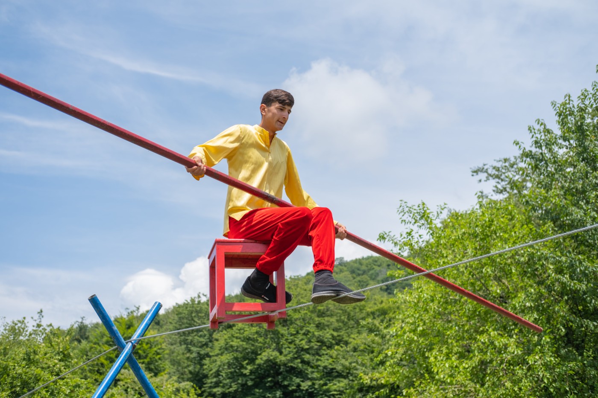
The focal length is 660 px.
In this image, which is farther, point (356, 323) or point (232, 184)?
point (356, 323)

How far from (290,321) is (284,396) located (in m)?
4.23

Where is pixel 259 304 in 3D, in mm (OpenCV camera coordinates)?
(-295, 778, 4855)

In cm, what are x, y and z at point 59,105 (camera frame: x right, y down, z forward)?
(-148, -58, 407)

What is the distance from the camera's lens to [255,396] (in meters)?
34.6

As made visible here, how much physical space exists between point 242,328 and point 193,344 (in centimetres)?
609

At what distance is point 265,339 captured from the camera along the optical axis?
120ft

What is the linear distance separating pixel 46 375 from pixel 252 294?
17884 mm

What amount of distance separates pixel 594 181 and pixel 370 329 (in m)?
21.3

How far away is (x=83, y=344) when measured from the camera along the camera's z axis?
3819 centimetres

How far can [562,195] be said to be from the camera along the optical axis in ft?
52.1

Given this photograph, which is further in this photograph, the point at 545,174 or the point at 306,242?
the point at 545,174

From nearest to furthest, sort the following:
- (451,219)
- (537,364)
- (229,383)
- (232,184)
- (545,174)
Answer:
(232,184) < (537,364) < (545,174) < (451,219) < (229,383)

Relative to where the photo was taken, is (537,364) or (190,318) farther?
(190,318)

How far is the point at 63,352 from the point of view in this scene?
23516 millimetres

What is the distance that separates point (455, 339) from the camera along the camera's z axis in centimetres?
1762

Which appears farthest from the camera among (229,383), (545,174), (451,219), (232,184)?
(229,383)

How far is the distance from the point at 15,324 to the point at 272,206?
24241 mm

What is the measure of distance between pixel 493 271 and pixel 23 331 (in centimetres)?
1853

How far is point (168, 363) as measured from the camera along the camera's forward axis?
38.8 metres

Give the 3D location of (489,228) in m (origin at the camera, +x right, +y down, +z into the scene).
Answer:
(5.19, 0.80, 17.94)

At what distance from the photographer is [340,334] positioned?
122 feet

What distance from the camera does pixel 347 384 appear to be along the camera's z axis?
104 feet
